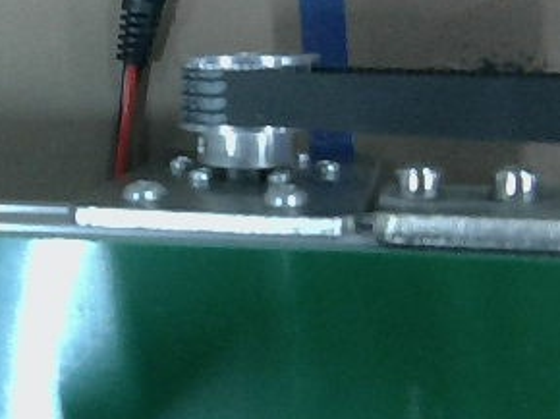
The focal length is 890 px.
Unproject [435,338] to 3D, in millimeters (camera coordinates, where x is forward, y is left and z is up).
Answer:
(144, -24, -20)

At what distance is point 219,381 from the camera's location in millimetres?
151

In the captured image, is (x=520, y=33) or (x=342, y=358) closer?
(x=342, y=358)

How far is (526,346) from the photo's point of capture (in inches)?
5.60

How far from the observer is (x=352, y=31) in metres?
0.204

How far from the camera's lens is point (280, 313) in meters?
0.147

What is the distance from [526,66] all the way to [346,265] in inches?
3.27

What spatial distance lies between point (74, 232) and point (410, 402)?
6.2 cm

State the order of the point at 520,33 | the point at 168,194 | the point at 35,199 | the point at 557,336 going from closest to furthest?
the point at 557,336, the point at 168,194, the point at 520,33, the point at 35,199

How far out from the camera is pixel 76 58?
21.4cm

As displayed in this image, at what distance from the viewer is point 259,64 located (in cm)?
16.6

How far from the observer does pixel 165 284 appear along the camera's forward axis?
148mm

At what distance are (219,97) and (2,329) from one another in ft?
0.191

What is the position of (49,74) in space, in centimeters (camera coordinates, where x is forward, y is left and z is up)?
(21.6, 5.7, 3.3)

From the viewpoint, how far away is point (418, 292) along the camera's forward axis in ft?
0.467

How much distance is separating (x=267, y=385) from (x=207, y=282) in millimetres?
20

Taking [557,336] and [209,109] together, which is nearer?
[557,336]

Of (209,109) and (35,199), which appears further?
(35,199)

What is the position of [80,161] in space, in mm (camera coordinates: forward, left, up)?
(219, 50, 12)

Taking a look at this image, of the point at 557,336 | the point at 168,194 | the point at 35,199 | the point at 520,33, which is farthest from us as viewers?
the point at 35,199

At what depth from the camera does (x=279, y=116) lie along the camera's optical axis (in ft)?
0.537

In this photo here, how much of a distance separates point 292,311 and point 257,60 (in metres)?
0.049

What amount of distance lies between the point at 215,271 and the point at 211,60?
44 mm
